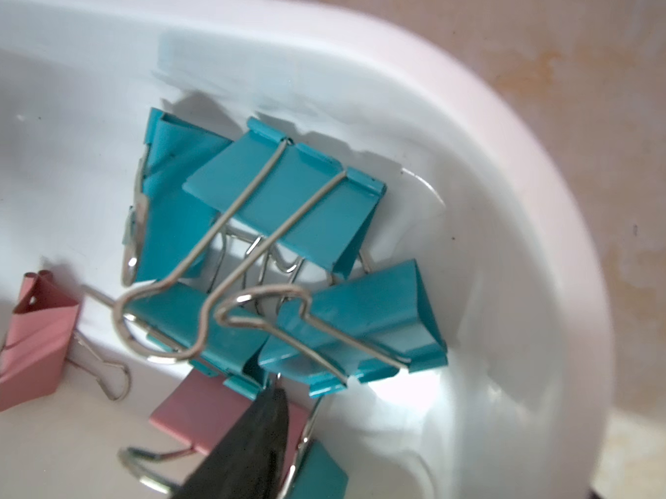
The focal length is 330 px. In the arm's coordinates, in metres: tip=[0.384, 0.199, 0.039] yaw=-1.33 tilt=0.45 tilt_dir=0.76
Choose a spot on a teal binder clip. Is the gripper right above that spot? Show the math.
Teal binder clip: pixel (168, 219)
Where the gripper would land: (386, 381)
Offset right in the image ≈ -0.079 m
Offset up in the image ≈ 0.050 m
Image right, in the arm's axes = (cos(yaw), sin(yaw)) = (cos(-1.33), sin(-1.33)) = (0.238, -0.971)
Image up, in the arm's axes = (-sin(yaw), cos(yaw)) = (0.971, 0.238)
Move = offset right * image right + offset up * image up = -0.079 * (0.238, -0.971) + 0.050 * (0.971, 0.238) = (0.030, 0.089) m
Target = tip + move = (0.384, 0.199) + (0.030, 0.089) = (0.414, 0.288) m
Distance to move = sqrt(0.030^2 + 0.089^2) = 0.094 m
Lined up (within 0.02 m)? 0.094 >= 0.02, so no
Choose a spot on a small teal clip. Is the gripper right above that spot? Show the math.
Small teal clip: pixel (378, 307)
Where the gripper would land: (386, 381)
Offset right in the image ≈ -0.003 m
Offset up in the image ≈ 0.026 m
Image right, in the arm's axes = (cos(yaw), sin(yaw)) = (cos(-1.33), sin(-1.33)) = (0.238, -0.971)
Image up, in the arm's axes = (-sin(yaw), cos(yaw)) = (0.971, 0.238)
Move = offset right * image right + offset up * image up = -0.003 * (0.238, -0.971) + 0.026 * (0.971, 0.238) = (0.025, 0.009) m
Target = tip + move = (0.384, 0.199) + (0.025, 0.009) = (0.409, 0.208) m
Distance to move = sqrt(0.025^2 + 0.009^2) = 0.027 m
Lined up (within 0.02 m)? 0.027 >= 0.02, so no
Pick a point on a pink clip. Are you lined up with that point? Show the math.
Pink clip: pixel (201, 411)
Where the gripper would land: (386, 381)
Offset right in the image ≈ -0.068 m
Offset up in the image ≈ -0.015 m
Image right, in the arm's axes = (cos(yaw), sin(yaw)) = (cos(-1.33), sin(-1.33)) = (0.238, -0.971)
Image up, in the arm's axes = (-sin(yaw), cos(yaw)) = (0.971, 0.238)
Move = offset right * image right + offset up * image up = -0.068 * (0.238, -0.971) + (-0.015) * (0.971, 0.238) = (-0.031, 0.062) m
Target = tip + move = (0.384, 0.199) + (-0.031, 0.062) = (0.353, 0.261) m
Distance to move = sqrt((-0.031)^2 + 0.062^2) = 0.069 m
Lined up (within 0.02 m)? 0.069 >= 0.02, so no
